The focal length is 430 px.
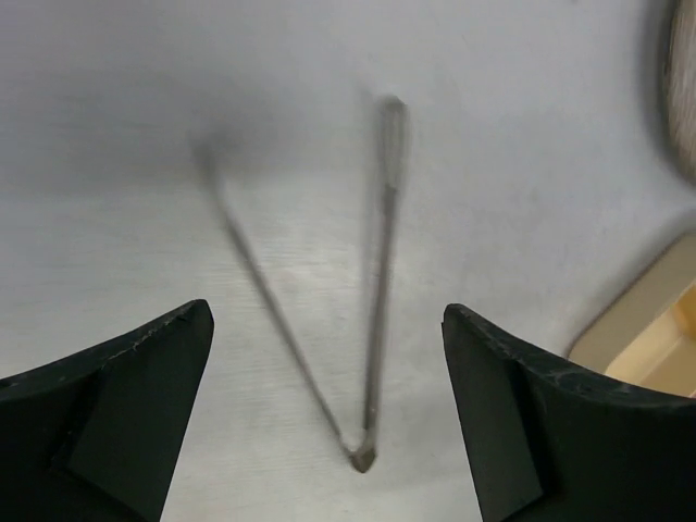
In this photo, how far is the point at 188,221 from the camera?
10.28 inches

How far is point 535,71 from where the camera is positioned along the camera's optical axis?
0.932 ft

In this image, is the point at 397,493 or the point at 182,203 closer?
the point at 182,203

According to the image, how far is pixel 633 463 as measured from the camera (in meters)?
0.055

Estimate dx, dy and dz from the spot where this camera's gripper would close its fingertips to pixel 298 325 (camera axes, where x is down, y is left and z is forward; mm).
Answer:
(26, 24, 151)

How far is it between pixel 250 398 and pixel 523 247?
0.768 feet

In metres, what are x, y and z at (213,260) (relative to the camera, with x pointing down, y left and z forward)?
(-0.003, 0.080, 0.272)

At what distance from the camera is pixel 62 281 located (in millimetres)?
254

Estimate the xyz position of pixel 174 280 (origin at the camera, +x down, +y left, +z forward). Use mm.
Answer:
(9, 105, 270)

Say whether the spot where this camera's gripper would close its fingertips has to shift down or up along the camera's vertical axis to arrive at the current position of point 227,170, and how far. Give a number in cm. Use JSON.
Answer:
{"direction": "up", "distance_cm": 7.4}

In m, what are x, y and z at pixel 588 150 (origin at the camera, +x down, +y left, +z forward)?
(-0.085, -0.184, 0.313)

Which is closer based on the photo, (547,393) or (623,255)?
(547,393)

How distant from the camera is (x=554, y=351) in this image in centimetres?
36.6

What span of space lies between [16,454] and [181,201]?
21.1 cm

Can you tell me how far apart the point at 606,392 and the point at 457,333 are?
0.060 meters

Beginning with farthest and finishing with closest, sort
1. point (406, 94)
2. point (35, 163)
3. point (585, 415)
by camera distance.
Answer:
1. point (406, 94)
2. point (35, 163)
3. point (585, 415)

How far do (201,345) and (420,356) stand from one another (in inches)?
8.76

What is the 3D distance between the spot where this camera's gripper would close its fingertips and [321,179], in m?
0.142

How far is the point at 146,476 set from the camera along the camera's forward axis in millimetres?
103

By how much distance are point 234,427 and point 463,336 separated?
24.3 centimetres

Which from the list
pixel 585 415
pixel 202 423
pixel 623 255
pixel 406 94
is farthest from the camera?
pixel 623 255

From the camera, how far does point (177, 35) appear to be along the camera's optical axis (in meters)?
0.229

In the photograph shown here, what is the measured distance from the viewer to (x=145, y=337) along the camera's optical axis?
0.350ft

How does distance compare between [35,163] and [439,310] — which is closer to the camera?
[35,163]

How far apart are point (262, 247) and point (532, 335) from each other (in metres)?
0.235

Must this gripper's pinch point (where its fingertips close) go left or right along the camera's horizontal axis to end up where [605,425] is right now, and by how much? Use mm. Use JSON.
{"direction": "right", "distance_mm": 42}

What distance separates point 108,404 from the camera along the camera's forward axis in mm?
86
